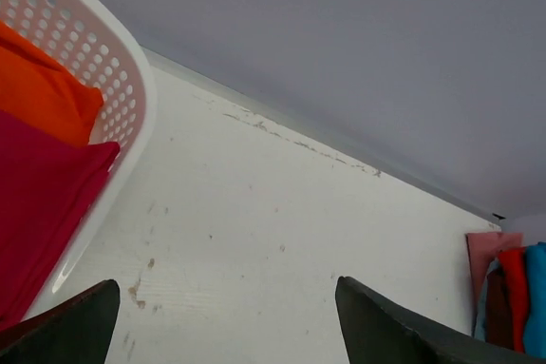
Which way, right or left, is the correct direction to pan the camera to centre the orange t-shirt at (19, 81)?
left
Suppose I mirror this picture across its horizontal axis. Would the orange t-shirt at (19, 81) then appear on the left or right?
left
